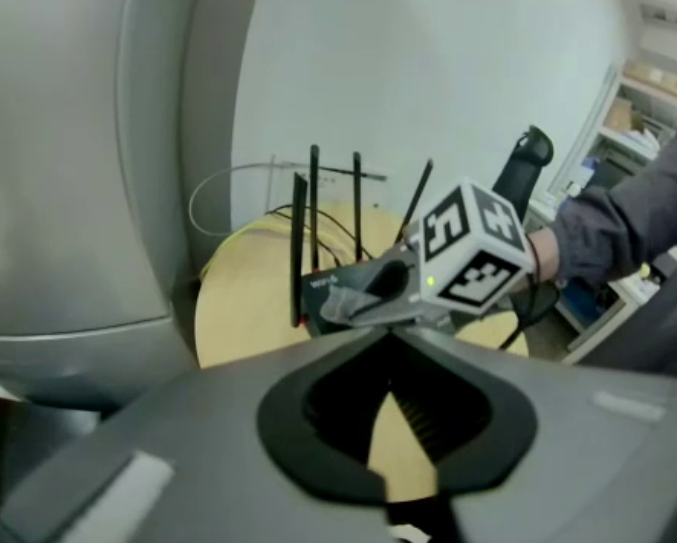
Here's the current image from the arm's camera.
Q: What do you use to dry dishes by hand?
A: A dish towel
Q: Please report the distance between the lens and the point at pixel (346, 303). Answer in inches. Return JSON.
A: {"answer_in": 9.8}
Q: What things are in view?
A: Router, round wooden table, cables, marker cube, a person's arm, shelves
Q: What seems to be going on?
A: Someone is using a hand-held gripper to handle a device on a table.
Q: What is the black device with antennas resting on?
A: It is on the light wooden table.
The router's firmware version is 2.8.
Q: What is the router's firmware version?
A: 2.8
